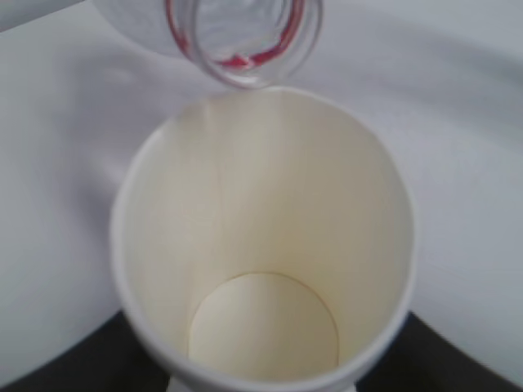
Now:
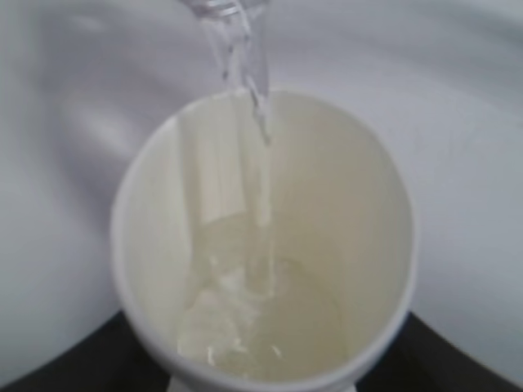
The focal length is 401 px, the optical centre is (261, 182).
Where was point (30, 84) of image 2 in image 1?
[61, 125]
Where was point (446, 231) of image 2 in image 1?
[453, 271]
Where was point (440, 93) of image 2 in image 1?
[446, 133]
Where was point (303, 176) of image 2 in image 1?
[315, 226]
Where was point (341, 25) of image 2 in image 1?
[351, 66]
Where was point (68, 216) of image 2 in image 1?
[95, 252]
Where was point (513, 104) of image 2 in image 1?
[519, 144]
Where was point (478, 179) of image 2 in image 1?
[484, 219]
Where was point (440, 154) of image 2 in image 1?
[447, 194]
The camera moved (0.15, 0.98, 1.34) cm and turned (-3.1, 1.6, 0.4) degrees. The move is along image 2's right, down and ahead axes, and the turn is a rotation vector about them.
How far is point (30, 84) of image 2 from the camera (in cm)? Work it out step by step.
Same point in image 1: (61, 125)
Lens distortion: small
With the camera's turn undone = (61, 125) rotated by (3.1, -1.6, -0.4) degrees = (44, 103)
Parallax in y = 103 − 84 = 19 px
Pixels from centre = 103 − 182 = -79 px
Depth = (focal length × move down − pixels from centre × move ahead) / parallax = (401 × 0.98 − (-79) × 1.34) / 19 = (392.98 − (-105.86)) / 19 = 498.84 / 19 = 26.3 cm
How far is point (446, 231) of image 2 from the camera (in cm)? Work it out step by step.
Same point in image 1: (453, 271)
Lens distortion: small
With the camera's turn undone = (453, 271) rotated by (3.1, -1.6, -0.4) degrees = (438, 246)
Parallax in y = 246 − 231 = 15 px
Pixels from centre = 246 − 182 = 64 px
Depth = (focal length × move down − pixels from centre × move ahead) / parallax = (401 × 0.98 − 64 × 1.34) / 15 = (392.98 − 85.76) / 15 = 307.22 / 15 = 20.5 cm
